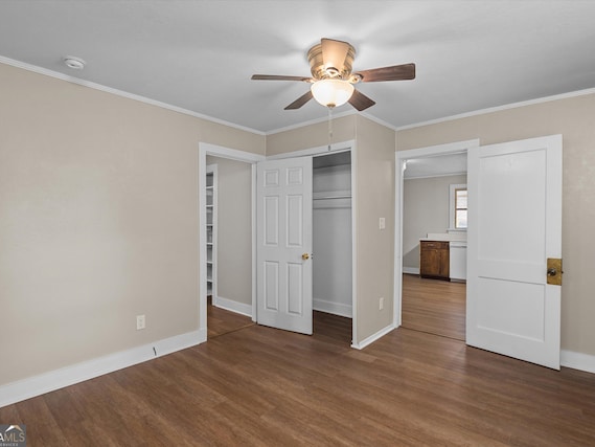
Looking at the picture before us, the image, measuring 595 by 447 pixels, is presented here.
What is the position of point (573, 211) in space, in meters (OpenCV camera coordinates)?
(2.54, -0.11, 3.09)

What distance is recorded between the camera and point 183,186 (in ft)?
11.4

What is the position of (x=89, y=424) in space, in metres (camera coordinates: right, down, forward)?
(-1.37, 1.32, 2.17)

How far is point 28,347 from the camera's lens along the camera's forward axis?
8.18ft

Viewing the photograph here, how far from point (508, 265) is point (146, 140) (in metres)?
3.74

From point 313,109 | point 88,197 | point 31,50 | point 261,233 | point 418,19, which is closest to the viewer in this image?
point 418,19

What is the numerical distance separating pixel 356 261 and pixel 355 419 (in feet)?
5.24

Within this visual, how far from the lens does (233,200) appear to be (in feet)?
15.9

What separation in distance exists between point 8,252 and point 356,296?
300cm

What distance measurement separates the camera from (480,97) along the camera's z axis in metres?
3.16

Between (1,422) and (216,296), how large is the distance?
3.05m

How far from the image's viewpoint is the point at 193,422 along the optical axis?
2.22 meters

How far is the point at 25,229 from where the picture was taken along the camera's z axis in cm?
247

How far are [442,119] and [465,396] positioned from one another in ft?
9.18

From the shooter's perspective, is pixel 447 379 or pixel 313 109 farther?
pixel 313 109

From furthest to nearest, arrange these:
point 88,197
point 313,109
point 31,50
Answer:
1. point 313,109
2. point 88,197
3. point 31,50

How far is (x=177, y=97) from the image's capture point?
3.15 m

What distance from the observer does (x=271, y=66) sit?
8.23ft

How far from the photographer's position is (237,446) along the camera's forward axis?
78.1 inches

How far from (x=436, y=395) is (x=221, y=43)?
2.99 meters

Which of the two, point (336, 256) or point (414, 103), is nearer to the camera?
point (414, 103)

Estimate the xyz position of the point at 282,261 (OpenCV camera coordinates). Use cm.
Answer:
(-18, 46, 408)

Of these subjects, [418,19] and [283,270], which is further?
[283,270]
